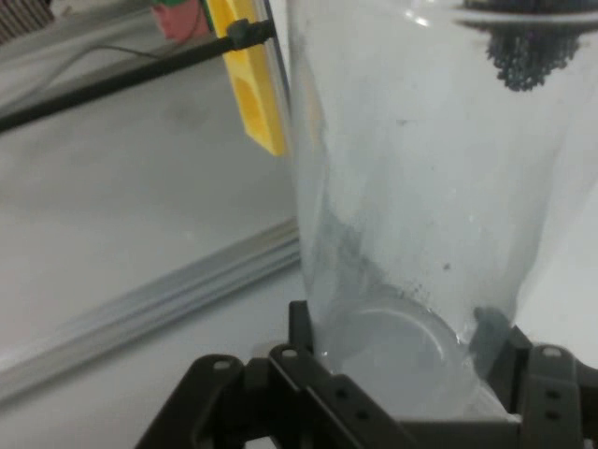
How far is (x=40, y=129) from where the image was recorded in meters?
1.489

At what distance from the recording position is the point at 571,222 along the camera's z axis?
0.393 meters

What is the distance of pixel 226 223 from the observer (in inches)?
43.98

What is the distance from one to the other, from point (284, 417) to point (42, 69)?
206.7 cm

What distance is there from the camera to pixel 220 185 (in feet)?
3.989

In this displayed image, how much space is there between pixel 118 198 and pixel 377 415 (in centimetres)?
118.8

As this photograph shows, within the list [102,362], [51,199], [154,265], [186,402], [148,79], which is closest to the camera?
[186,402]

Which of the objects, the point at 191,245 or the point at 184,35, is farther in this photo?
the point at 184,35

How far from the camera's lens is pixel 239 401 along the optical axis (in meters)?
0.129

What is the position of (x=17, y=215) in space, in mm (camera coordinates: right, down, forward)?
(-594, -17, 1201)

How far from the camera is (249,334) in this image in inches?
34.17

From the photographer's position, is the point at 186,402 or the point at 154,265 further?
the point at 154,265

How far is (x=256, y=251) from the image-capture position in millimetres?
966

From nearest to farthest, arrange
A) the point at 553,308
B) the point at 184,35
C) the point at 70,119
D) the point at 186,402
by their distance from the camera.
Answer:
the point at 186,402
the point at 553,308
the point at 70,119
the point at 184,35

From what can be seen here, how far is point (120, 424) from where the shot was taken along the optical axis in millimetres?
766

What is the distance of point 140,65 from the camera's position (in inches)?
28.18

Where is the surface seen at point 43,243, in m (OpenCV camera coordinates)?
(-0.503, 0.040, 1.120)

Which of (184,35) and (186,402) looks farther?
(184,35)

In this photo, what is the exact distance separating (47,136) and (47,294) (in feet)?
1.972

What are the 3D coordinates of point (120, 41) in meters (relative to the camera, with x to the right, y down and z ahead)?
(-0.636, -0.645, 2.022)

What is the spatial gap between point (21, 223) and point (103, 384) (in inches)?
20.55

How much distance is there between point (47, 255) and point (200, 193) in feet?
1.049

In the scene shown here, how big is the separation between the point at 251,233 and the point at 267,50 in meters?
0.357
